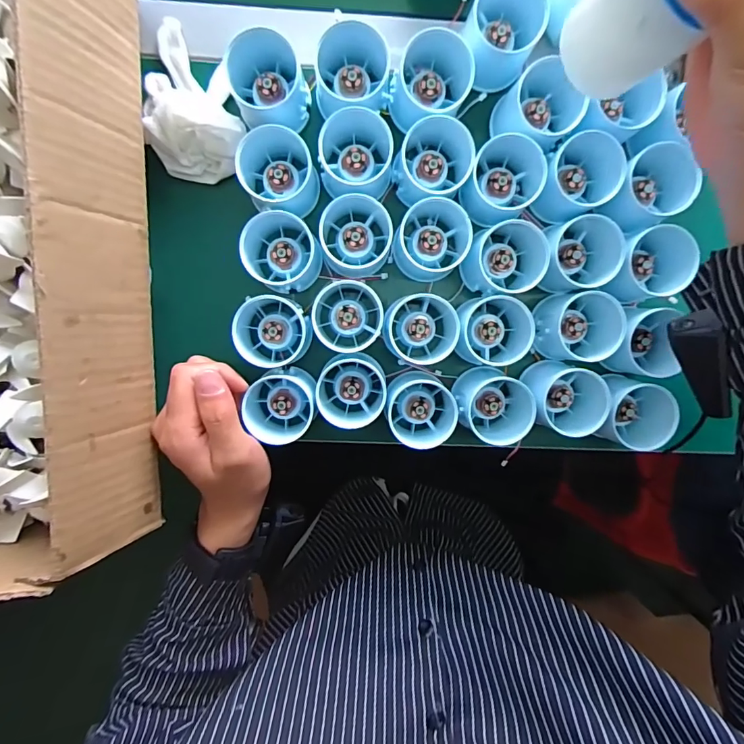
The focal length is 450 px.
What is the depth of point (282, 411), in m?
0.33
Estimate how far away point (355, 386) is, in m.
0.33
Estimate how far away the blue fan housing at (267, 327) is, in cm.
34.1
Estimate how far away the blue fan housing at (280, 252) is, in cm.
33.6
